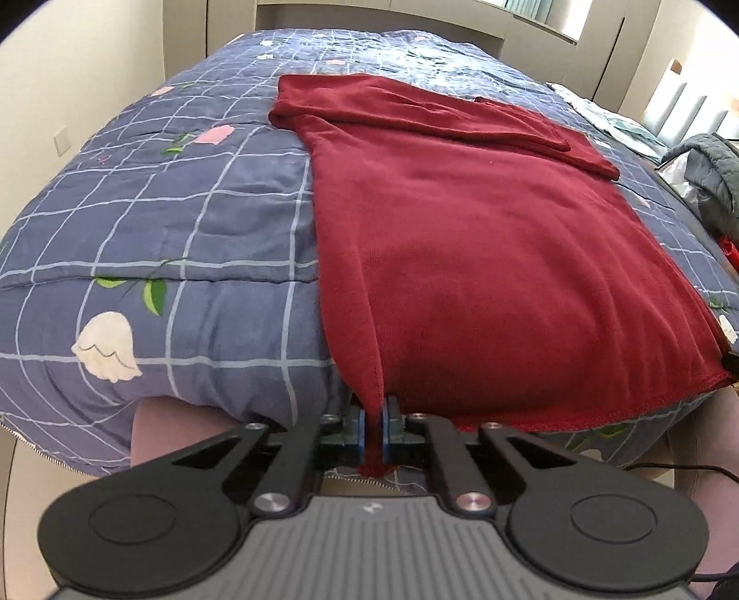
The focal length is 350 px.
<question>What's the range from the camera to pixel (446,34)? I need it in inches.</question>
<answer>55.0 in.</answer>
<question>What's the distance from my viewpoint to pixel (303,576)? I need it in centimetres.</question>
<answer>4.2 cm.</answer>
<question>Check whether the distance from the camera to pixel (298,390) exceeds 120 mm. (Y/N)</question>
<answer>Y.</answer>
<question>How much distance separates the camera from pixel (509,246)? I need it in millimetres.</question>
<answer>218 mm.</answer>
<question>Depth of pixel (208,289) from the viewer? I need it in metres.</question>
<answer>0.171 m.</answer>
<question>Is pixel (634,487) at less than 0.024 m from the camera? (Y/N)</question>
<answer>N.</answer>
